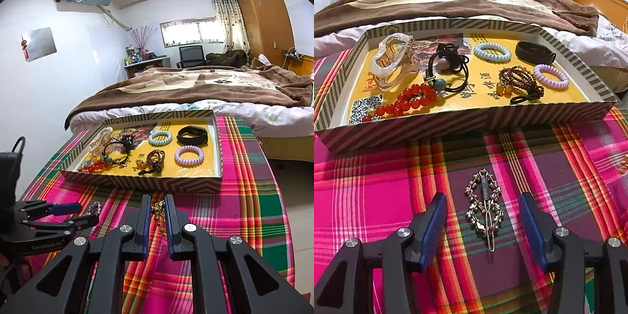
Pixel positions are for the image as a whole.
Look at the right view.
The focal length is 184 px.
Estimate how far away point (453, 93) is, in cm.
18.5
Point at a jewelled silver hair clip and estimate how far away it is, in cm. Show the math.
Pixel: (484, 205)
Endpoints: (467, 211), (502, 209)
Apparent size = √((502 − 467)² + (211 − 209)²) = 35 px
Real size ≈ 2.5 cm
Depth = focal length × real size ÷ apparent size = 184 × 2.5 ÷ 35 = 13.1 cm
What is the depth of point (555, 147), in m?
0.17
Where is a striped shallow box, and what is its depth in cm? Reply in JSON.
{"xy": [456, 125], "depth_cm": 14.5}
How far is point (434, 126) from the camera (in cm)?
13.9
